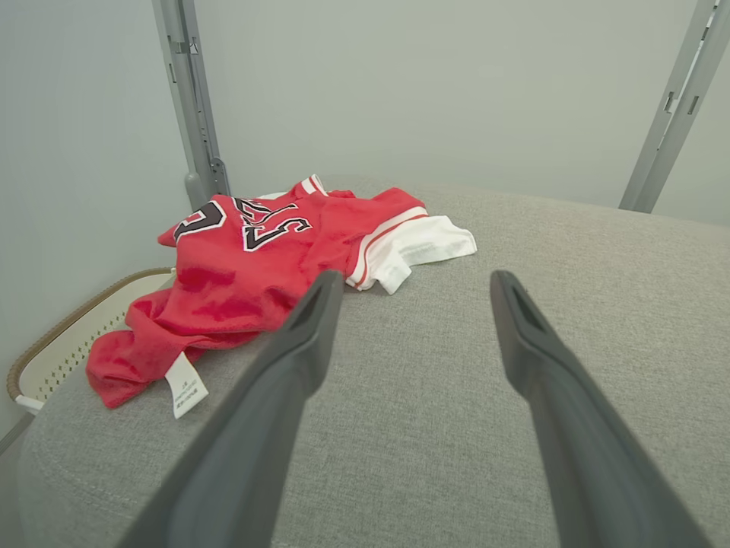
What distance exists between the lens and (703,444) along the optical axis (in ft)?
0.68

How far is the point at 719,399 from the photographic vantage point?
22.8 centimetres

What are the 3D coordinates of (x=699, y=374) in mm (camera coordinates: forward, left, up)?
(244, -244, -74)

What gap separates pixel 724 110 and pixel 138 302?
0.97 metres

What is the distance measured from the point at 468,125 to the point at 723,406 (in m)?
0.68

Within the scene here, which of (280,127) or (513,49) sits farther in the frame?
(280,127)

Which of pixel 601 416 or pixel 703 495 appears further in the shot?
pixel 703 495

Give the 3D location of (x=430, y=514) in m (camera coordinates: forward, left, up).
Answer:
(0.201, -0.035, -0.131)

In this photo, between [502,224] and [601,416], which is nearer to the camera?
[601,416]

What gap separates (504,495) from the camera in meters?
0.20

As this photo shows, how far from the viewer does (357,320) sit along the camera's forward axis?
29.7cm

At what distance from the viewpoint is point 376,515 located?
204 millimetres

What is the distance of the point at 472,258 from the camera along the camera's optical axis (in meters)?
0.36

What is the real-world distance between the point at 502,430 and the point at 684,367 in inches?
6.09

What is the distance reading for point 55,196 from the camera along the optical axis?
55.5 cm

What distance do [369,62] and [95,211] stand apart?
1.860 ft

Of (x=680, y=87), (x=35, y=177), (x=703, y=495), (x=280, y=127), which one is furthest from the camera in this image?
(x=280, y=127)

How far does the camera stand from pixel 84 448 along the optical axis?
0.792 feet

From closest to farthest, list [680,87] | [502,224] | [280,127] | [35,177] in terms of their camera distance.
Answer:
[502,224] < [35,177] < [680,87] < [280,127]

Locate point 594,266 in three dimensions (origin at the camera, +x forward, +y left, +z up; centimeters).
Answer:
(34.7, -22.7, 0.7)

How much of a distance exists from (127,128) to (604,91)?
877 mm

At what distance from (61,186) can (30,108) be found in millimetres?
109

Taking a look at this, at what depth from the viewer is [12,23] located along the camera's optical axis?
45.6 centimetres
